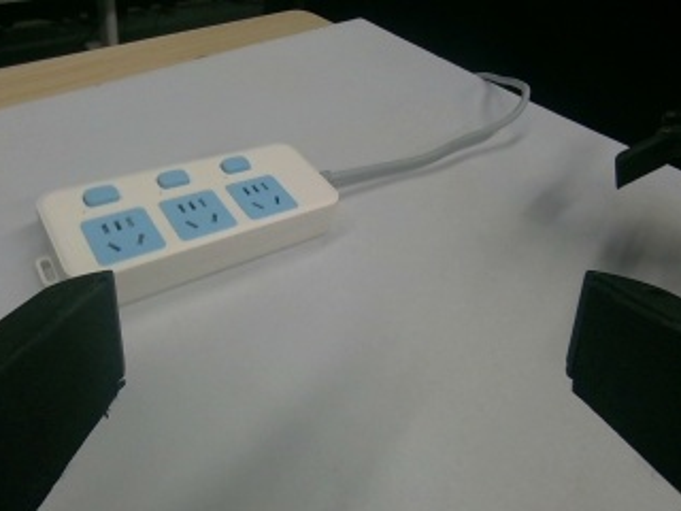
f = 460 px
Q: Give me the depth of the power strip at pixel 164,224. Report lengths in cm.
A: approx. 24.9 centimetres
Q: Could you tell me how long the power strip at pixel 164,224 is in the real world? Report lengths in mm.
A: approx. 164 millimetres
